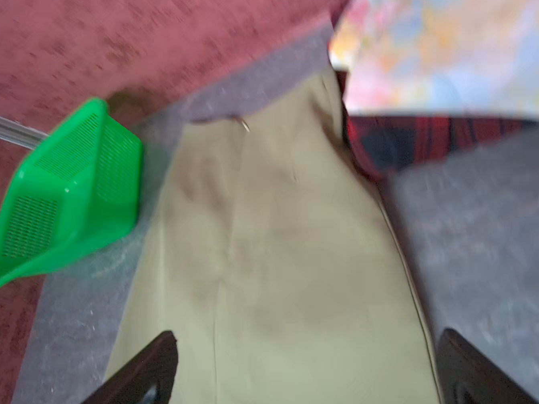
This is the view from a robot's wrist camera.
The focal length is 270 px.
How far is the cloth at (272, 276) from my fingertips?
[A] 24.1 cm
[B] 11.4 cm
A
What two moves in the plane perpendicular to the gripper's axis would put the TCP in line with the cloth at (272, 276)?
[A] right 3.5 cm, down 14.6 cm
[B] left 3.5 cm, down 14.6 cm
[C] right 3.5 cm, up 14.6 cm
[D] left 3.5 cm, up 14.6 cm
B
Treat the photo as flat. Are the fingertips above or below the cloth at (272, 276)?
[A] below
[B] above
A
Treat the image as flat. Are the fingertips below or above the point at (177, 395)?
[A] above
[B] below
A
